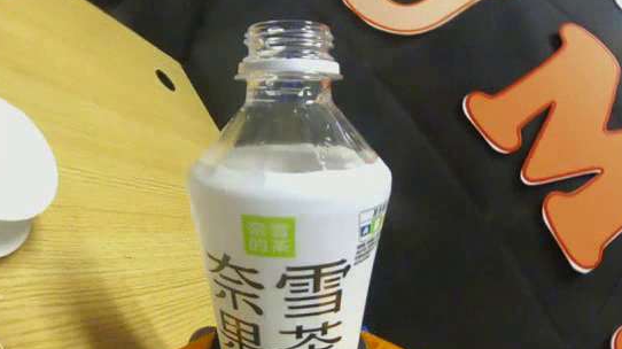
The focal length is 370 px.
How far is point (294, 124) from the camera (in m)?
0.09
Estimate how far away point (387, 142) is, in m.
0.52
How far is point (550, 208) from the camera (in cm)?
40.1
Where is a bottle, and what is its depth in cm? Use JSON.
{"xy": [289, 177], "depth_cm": 8.4}
